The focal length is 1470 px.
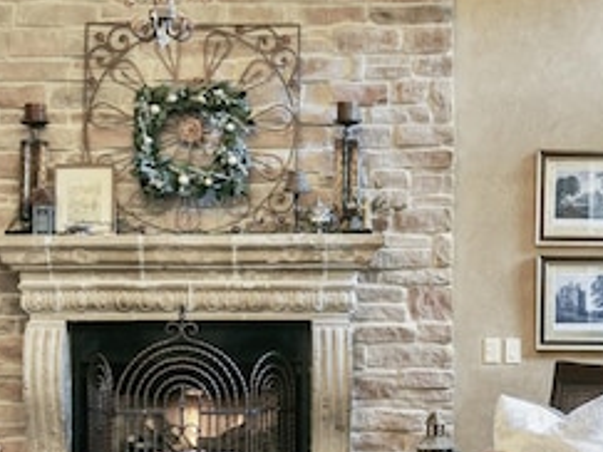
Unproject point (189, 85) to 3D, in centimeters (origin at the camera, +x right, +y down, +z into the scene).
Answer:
(-51, -63, 673)

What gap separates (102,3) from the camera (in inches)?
266

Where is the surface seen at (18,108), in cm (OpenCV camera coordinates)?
(-129, -53, 671)

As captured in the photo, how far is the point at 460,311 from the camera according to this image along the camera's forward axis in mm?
6738

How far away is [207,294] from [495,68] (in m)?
1.69

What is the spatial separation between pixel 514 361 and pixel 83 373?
1.98 meters

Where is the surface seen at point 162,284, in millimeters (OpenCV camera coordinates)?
(-614, 258, 6466)

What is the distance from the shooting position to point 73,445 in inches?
259

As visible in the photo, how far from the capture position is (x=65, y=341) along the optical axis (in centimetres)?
649

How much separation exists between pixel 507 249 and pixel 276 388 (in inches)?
48.8

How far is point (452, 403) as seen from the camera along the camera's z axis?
22.0ft

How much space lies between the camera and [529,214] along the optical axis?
678 centimetres

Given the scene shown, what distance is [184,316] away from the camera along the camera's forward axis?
21.3 ft

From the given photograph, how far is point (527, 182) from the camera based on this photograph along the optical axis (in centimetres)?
679

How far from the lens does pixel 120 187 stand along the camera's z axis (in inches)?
264

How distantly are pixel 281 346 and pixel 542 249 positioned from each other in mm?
1276

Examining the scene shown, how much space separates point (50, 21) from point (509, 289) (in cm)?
243

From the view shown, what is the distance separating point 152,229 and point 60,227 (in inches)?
16.2
